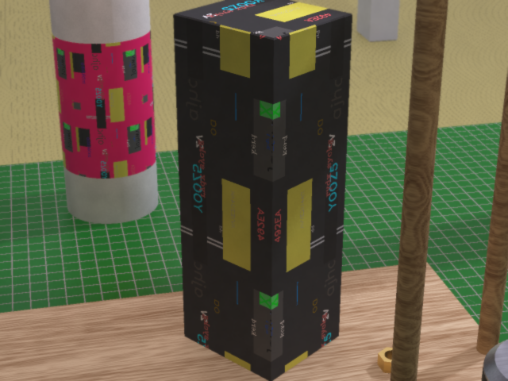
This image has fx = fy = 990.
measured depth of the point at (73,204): 810 mm
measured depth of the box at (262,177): 552 mm
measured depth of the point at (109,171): 784 mm
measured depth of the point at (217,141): 568 mm
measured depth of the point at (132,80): 762 mm
